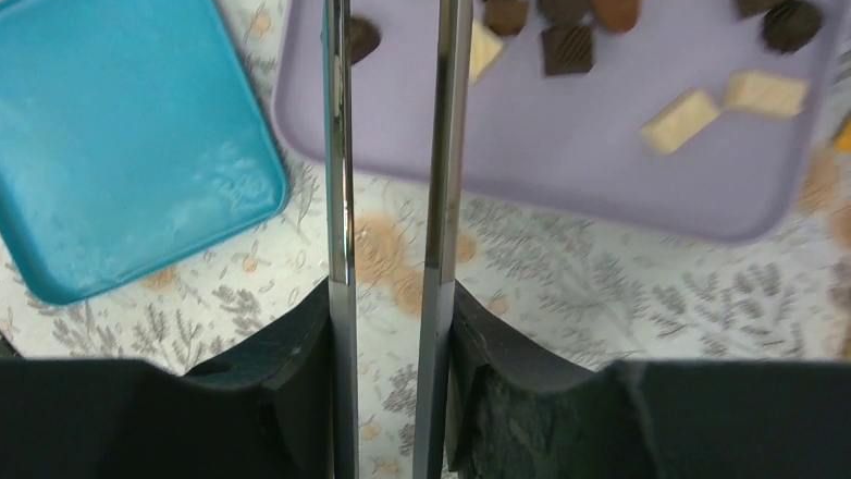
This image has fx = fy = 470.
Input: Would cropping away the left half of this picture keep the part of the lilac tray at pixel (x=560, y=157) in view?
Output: yes
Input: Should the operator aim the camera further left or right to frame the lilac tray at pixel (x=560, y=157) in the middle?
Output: right
